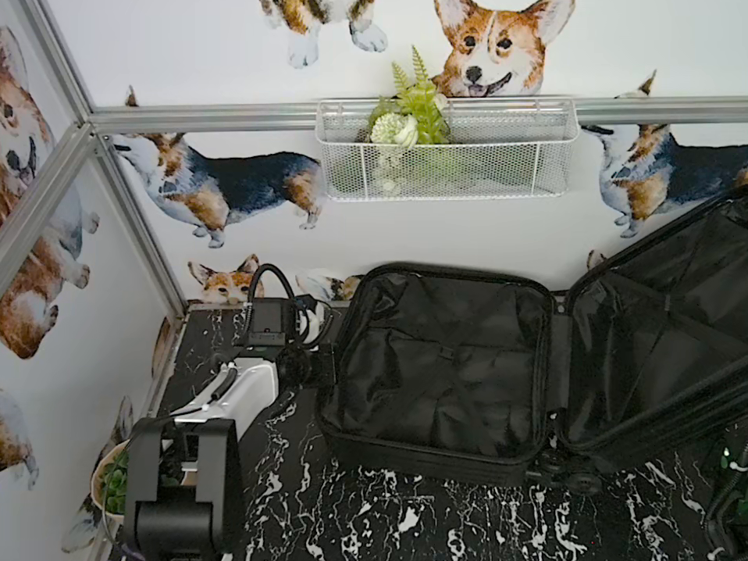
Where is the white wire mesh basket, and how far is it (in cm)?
(362, 160), 87.6 cm
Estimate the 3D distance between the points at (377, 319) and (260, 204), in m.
0.311
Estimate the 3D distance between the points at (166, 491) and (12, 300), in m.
0.438
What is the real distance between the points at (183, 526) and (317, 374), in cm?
40.9
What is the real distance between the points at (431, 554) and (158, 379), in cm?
67.3
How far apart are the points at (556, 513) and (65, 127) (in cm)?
98.4
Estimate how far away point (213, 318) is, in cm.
122.2
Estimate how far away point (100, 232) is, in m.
0.982
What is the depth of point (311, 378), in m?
0.890
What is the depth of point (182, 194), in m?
1.076
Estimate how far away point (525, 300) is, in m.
1.143
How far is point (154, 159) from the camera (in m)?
1.015
